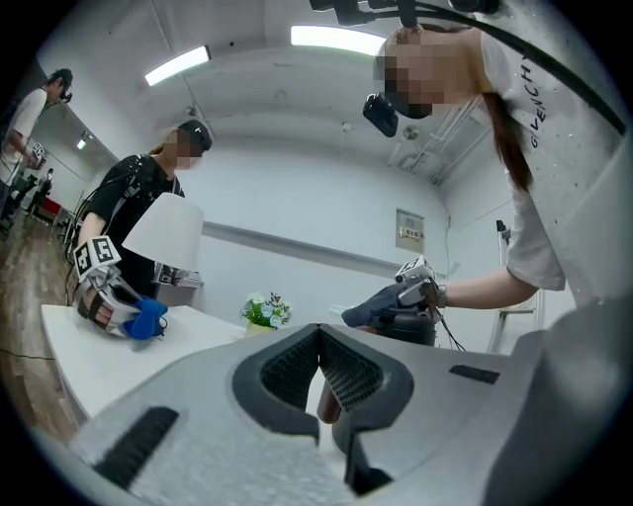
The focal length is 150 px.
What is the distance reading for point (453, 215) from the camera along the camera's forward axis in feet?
5.729

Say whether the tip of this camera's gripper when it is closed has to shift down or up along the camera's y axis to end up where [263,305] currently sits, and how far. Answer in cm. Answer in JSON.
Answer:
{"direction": "down", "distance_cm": 12.5}

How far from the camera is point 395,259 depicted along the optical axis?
1.701 m

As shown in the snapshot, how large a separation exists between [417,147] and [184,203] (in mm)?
2666

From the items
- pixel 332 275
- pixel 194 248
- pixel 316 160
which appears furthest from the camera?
pixel 316 160

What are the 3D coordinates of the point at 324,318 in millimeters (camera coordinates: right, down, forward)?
(85, 742, 1572)

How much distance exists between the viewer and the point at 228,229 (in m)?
1.724

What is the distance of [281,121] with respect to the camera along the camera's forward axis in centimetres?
175.9

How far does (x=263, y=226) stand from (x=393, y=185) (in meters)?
1.905

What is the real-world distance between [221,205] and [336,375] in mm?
2176

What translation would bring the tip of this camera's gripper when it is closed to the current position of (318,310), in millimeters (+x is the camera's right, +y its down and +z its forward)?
(11, 599, 1477)

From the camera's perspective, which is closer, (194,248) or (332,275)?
(194,248)

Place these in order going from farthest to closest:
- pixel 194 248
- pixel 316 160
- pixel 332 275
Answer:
pixel 316 160, pixel 332 275, pixel 194 248

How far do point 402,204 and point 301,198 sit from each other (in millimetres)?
1405

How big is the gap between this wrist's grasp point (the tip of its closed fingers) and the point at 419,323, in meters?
0.128

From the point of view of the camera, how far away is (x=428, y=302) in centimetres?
27.7

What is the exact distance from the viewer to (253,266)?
1.655 meters

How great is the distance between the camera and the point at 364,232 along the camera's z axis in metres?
1.746

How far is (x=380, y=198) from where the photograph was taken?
1.885 metres

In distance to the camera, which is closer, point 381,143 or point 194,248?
point 194,248

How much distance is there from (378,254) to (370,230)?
30.6 cm

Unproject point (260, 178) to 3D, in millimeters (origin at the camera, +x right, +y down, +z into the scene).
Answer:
(-764, -998, 1829)

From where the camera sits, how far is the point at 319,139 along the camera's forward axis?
6.488 feet

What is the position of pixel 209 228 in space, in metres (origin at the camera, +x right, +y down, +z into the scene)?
(-1.430, -0.309, 1.718)

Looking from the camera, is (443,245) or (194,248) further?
(443,245)

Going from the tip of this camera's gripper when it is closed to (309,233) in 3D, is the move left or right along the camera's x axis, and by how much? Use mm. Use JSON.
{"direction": "left", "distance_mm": 101}

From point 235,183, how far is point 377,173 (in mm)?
2031
